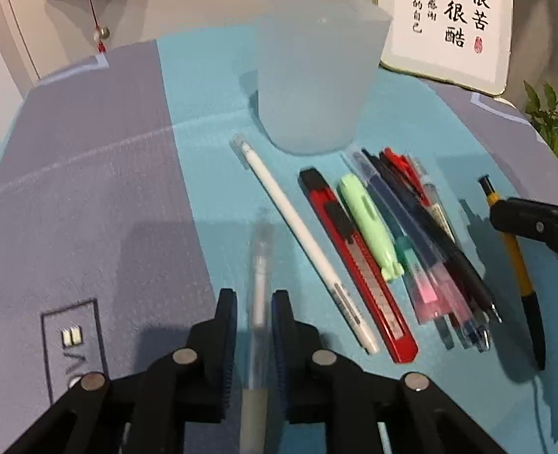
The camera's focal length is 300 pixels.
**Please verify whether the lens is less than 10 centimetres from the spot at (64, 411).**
Yes

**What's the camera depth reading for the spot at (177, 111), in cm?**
21.2 centimetres

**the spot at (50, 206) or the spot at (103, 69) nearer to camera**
The spot at (50, 206)

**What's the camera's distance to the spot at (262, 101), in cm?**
18.4 centimetres

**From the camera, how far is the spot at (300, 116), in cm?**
16.9 centimetres

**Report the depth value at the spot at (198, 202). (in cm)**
16.9 centimetres

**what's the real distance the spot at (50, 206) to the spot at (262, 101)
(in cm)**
15.9 centimetres

